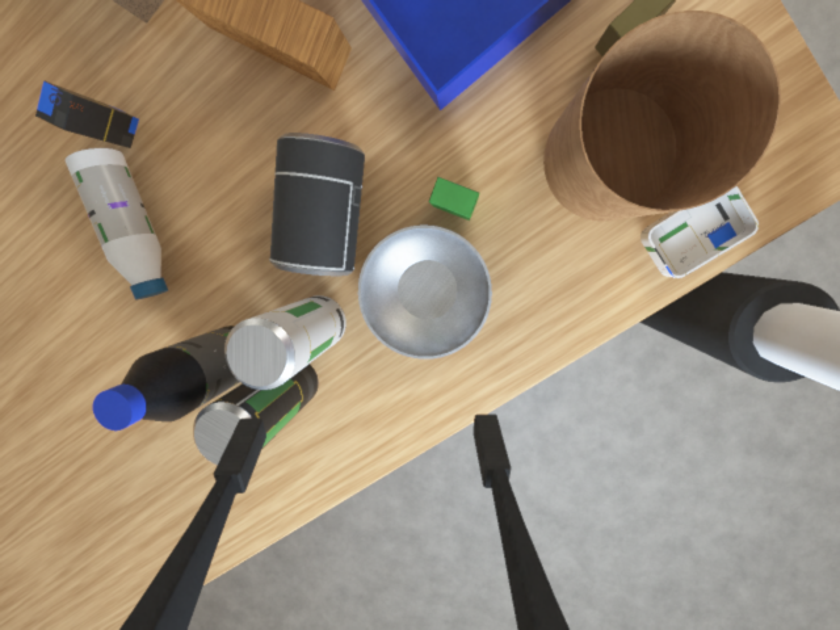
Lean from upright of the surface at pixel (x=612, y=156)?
90°.
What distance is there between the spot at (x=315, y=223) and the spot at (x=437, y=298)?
0.13 meters.
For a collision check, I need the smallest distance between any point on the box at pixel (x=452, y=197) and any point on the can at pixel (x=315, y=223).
0.06 meters.
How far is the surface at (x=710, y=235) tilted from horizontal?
0°.
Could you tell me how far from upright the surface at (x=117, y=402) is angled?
89°.
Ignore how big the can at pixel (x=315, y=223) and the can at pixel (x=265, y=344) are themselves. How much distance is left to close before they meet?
0.03 meters.
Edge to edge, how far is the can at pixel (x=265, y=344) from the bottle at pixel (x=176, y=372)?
0.05 meters.
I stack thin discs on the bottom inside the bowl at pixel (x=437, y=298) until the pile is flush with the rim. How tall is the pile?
0.03 meters.
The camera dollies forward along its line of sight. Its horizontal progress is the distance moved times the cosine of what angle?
78°.
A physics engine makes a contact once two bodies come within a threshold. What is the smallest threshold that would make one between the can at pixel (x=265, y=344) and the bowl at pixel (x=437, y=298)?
0.03 meters.
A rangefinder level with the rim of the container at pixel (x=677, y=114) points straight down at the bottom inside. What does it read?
0.12 meters.
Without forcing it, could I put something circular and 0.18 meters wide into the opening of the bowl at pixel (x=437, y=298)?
No.
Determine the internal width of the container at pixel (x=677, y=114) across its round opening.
0.11 meters.
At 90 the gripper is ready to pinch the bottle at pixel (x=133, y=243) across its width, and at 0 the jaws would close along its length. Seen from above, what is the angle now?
72°.
